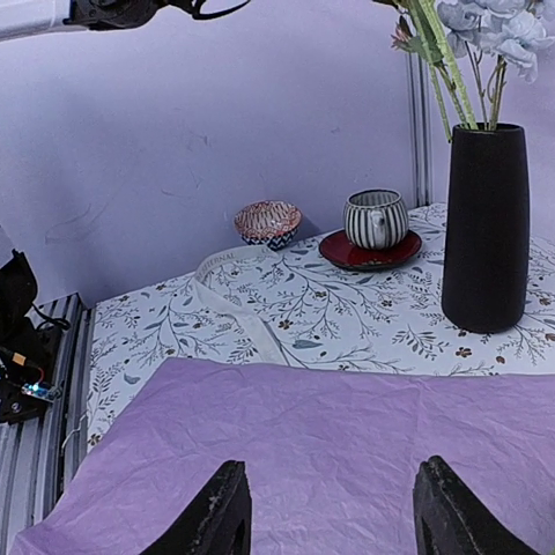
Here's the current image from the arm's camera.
If the tall matte black tapered vase slid a bit rightward in the camera's view, would the room between it and the gripper become larger or smaller? Larger.
Which side edge, left or right, would the tall matte black tapered vase leave the frame through if it took the shortest horizontal path out? Right.
